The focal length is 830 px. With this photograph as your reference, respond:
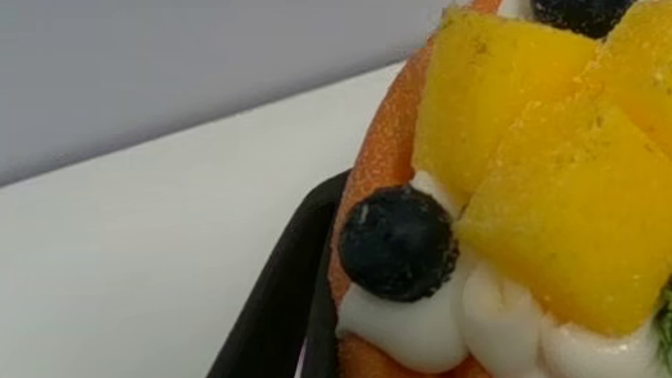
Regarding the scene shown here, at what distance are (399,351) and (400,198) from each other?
17 mm

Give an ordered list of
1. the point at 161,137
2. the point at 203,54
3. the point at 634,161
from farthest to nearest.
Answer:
the point at 161,137 > the point at 203,54 > the point at 634,161

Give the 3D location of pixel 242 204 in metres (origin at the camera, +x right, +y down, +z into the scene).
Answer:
(-0.029, 0.006, 0.284)

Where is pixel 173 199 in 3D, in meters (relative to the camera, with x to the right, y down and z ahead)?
(-0.052, 0.004, 0.294)

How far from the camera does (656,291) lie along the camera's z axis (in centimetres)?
8.0

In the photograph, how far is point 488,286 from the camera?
0.275ft

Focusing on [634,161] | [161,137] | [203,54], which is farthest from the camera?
[161,137]

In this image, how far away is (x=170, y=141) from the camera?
30.8 centimetres

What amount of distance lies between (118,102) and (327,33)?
0.238 ft

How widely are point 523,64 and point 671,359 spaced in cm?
3.5

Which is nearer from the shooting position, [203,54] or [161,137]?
[203,54]

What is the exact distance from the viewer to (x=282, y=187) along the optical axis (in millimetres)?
282

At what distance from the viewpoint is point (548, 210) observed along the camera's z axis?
0.08 metres

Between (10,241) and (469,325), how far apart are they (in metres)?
0.25

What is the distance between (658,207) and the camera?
79 mm

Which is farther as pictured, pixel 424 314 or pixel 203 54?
pixel 203 54

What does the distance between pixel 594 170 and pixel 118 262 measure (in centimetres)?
23.1

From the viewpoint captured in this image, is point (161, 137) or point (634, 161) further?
point (161, 137)

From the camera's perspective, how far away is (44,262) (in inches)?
11.71

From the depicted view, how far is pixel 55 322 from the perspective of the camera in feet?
0.93

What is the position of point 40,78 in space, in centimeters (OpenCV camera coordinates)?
(-8.7, -3.3, 27.9)

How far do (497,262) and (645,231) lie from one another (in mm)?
15

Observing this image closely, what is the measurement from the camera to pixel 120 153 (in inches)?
12.28
